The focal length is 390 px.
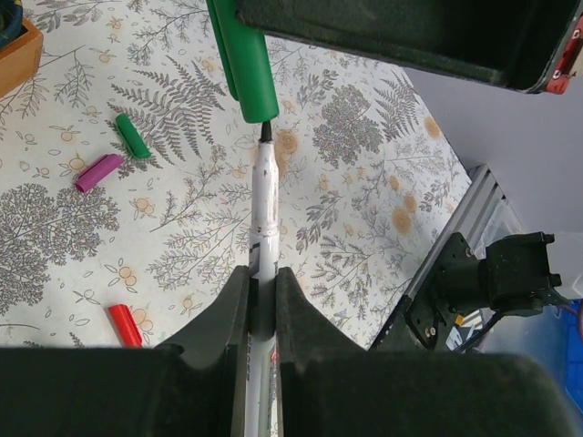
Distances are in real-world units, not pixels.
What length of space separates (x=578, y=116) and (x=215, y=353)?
2.485ft

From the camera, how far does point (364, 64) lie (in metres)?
0.60

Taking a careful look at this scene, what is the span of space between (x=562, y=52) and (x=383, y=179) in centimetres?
44.6

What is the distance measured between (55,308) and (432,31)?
11.29 inches

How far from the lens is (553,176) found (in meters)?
0.71

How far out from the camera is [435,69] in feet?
0.37

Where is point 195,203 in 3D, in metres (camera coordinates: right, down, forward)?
(-0.090, -0.014, 0.362)

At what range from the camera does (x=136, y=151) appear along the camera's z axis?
0.33m

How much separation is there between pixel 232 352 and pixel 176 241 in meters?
0.29

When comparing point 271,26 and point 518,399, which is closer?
point 518,399

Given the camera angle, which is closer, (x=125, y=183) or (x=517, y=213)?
(x=125, y=183)

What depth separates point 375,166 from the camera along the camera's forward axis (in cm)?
54.8

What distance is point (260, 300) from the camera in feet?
0.40

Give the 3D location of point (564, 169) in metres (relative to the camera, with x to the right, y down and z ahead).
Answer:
(0.465, -0.083, 0.692)

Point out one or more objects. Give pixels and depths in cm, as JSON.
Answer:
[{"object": "white pen", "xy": [265, 200], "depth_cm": 11.8}, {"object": "table", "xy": [18, 237], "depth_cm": 26.7}, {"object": "red cap", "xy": [125, 325], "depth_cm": 28.8}, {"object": "dark green cap", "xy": [132, 135], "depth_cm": 33.2}, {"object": "magenta cap", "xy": [97, 172], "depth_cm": 30.5}]

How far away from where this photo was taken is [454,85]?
70.6cm

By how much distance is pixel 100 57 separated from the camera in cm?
34.4

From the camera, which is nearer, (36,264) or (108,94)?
(36,264)
